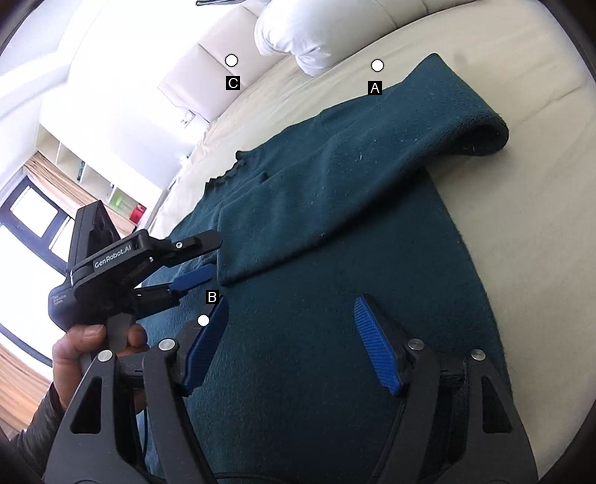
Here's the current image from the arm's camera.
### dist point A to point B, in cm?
Looks like 38.1 centimeters.

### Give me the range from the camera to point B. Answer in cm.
Approximately 8.8 centimeters.

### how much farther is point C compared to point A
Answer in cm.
The gap is 102.1 centimeters.

